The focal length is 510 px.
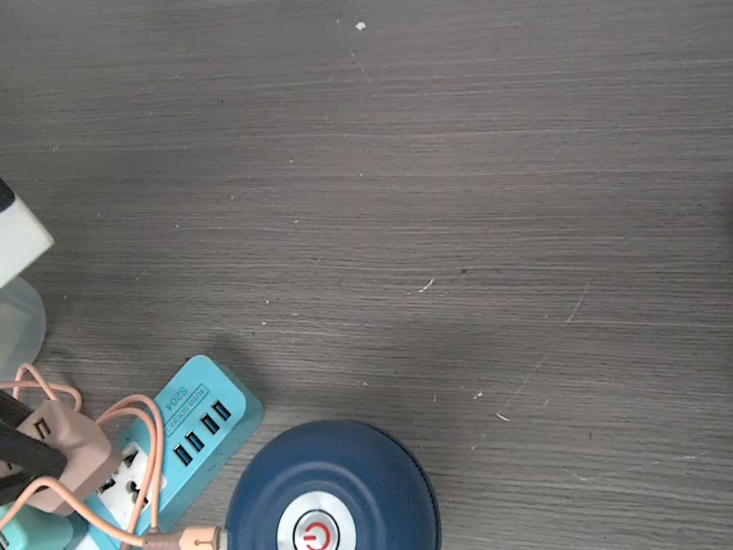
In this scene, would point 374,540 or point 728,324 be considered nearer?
point 374,540

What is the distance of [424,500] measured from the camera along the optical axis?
0.19 meters

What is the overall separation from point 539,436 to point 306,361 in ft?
0.48

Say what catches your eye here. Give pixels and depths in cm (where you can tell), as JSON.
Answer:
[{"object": "pink cable plug", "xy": [194, 545]}, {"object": "dark blue meat grinder", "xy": [335, 537], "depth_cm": 17.4}]

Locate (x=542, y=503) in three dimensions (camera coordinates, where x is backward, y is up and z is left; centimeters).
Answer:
(-27.2, -11.8, -9.7)

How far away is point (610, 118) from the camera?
0.35 metres

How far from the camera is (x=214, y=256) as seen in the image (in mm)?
356

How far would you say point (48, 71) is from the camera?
17.56 inches

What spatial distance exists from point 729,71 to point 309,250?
0.30 meters

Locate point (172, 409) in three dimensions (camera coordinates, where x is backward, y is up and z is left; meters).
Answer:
(-0.287, -0.073, 0.114)

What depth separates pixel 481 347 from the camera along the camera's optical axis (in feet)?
1.01

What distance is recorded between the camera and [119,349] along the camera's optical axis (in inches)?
13.37

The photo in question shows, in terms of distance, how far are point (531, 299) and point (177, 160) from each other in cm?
27.6

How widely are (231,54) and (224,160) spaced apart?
3.74 inches

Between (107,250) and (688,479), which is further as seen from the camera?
(107,250)

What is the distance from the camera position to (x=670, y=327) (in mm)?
297

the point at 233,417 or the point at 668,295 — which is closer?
the point at 233,417

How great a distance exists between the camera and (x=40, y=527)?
23.7 centimetres
